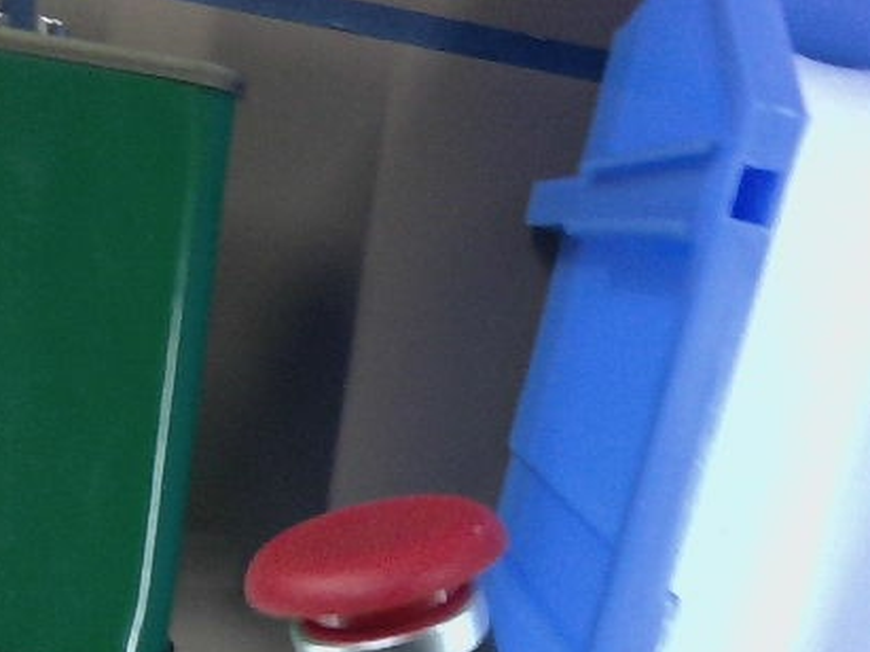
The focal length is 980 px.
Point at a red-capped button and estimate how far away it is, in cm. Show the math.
Pixel: (390, 564)
Edges: (245, 591), (506, 544)
Size in the image = √((506 − 245)² + (591 − 544)²) = 265 px
True size ≈ 3.9 cm
Distance = focal length × true size / size in the image = 980 × 3.9 / 265 = 14.4 cm
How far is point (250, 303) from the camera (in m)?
0.315
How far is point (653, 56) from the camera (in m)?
0.250
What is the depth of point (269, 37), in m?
0.298
